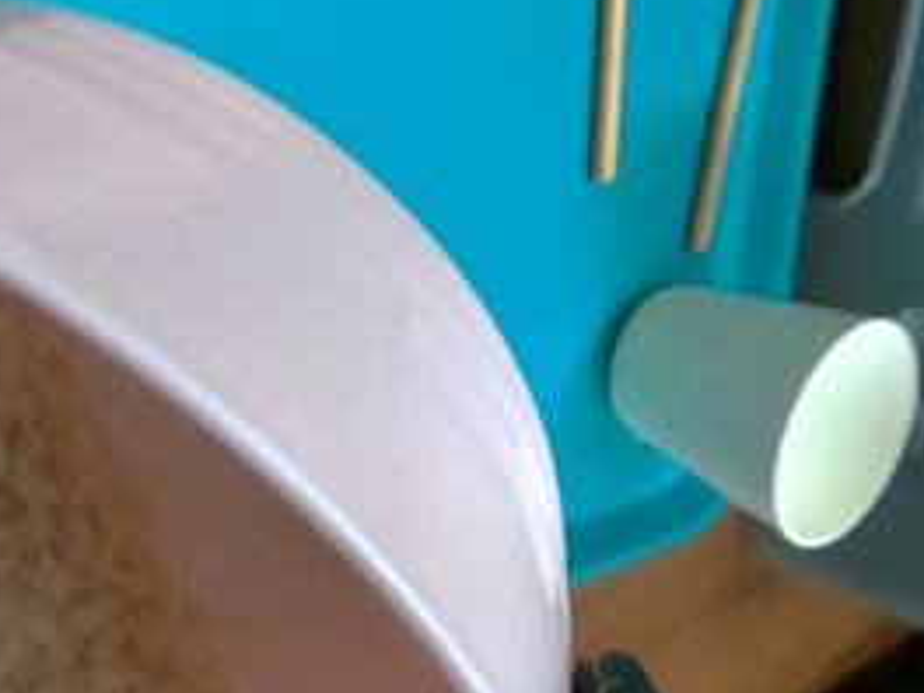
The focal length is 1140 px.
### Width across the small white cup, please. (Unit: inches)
Roughly 2.6 inches

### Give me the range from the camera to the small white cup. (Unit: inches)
Roughly 13.7 inches

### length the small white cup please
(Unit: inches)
Roughly 4.0 inches

